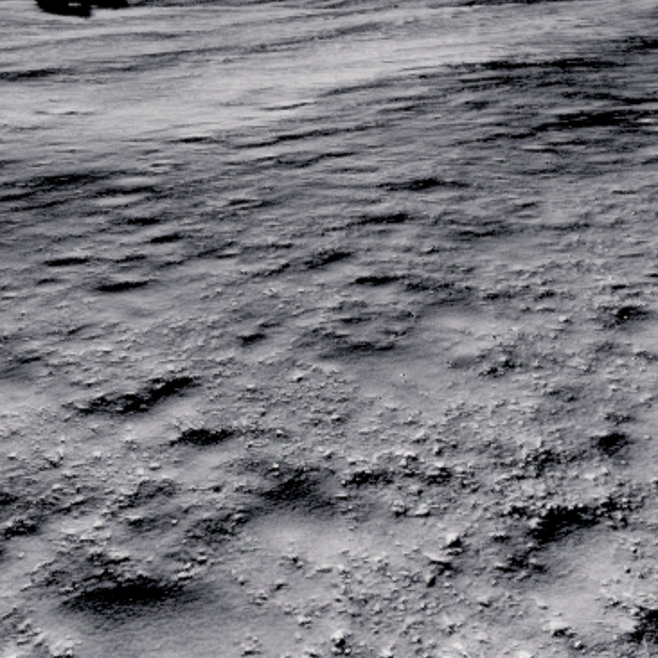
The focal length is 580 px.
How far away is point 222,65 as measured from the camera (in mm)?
31193

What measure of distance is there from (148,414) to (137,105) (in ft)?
65.2

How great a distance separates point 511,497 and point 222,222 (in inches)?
314

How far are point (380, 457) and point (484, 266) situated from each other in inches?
185

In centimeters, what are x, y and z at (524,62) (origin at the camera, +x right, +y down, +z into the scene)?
(763, -1056, 2670)

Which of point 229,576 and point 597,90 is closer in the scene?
point 229,576

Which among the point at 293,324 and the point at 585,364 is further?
the point at 293,324

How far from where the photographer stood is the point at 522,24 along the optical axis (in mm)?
38273

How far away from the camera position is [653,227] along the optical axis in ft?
35.1

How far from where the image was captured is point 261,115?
1978 centimetres

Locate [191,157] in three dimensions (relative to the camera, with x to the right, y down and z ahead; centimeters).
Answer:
(-367, -442, 1548)

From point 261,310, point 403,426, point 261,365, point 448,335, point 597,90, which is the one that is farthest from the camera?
point 597,90

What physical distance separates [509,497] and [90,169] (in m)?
13.5

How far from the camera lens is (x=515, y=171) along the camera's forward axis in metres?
13.7

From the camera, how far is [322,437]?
227 inches

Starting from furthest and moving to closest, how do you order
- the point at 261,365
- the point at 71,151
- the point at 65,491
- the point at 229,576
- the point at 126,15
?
the point at 126,15 > the point at 71,151 > the point at 261,365 > the point at 65,491 > the point at 229,576

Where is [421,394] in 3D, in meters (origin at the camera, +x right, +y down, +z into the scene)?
(0.98, 0.75, 6.44)

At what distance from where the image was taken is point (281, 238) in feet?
34.3

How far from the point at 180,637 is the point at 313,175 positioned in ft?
37.6

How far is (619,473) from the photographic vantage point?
17.8ft

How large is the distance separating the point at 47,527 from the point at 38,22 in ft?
228

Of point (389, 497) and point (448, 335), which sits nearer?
point (389, 497)

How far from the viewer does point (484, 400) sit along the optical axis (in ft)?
20.9
